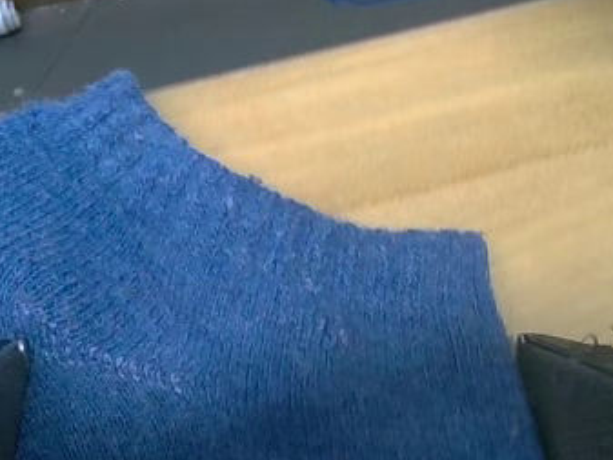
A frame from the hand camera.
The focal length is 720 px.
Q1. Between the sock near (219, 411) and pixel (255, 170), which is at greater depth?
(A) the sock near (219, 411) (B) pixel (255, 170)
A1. B

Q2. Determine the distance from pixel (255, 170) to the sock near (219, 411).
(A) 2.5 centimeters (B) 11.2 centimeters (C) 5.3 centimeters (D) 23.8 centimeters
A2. C

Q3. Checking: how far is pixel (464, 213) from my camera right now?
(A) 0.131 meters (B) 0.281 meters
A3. A

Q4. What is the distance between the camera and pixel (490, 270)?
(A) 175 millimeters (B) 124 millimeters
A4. B

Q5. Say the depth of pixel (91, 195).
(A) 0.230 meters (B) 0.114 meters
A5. B

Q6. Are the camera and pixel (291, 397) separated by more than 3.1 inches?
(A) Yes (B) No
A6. A

